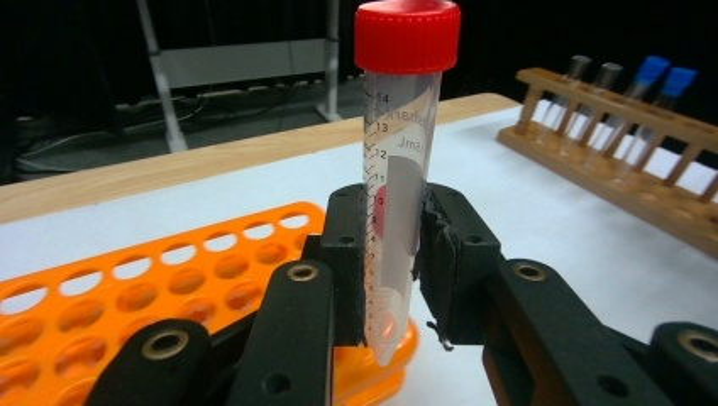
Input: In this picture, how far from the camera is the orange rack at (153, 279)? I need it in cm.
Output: 18.3 centimeters
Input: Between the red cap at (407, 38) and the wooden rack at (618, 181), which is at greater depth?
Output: The wooden rack
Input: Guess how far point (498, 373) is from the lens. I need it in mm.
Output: 67 millimeters
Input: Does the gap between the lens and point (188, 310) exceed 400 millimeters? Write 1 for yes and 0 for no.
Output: 0
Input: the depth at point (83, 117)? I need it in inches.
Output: 55.7 inches
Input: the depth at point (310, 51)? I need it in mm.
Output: 1721 millimeters
